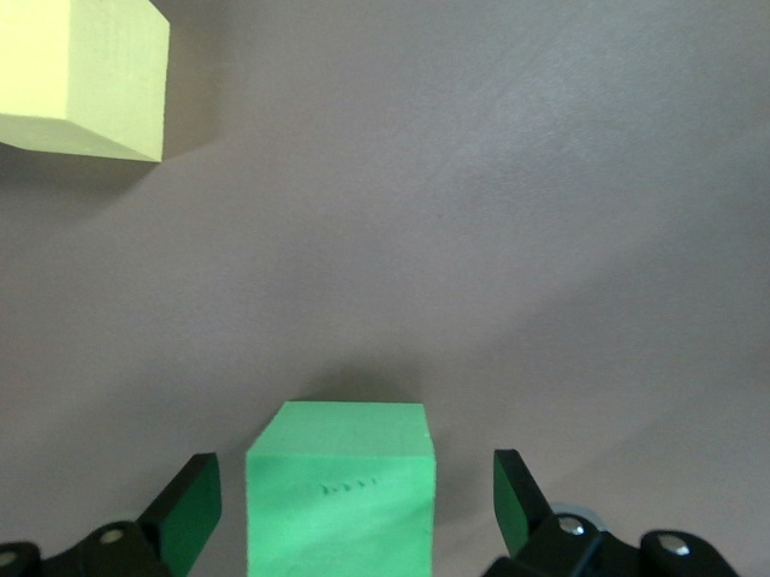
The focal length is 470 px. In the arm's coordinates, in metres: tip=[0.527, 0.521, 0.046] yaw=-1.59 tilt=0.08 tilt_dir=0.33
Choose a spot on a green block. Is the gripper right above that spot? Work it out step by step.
Green block: pixel (341, 487)
Going straight down, the gripper lands at: (356, 459)
Offset right in the image ≈ -0.004 m
Offset up in the image ≈ -0.004 m
Image right, in the arm's axes = (cos(yaw), sin(yaw)) = (cos(-1.59), sin(-1.59)) = (-0.019, -1.000)
Image up, in the arm's axes = (-sin(yaw), cos(yaw)) = (1.000, -0.019)
Move = offset right × image right + offset up × image up = -0.004 × (-0.019, -1.000) + (-0.004) × (1.000, -0.019) = (-0.004, 0.004) m
Goal = tip + move = (0.527, 0.521) + (-0.004, 0.004) = (0.523, 0.525) m
Distance to move = √((-0.004)² + 0.004²) = 0.006 m
Lined up (within 0.02 m)? 0.006 < 0.02, so yes
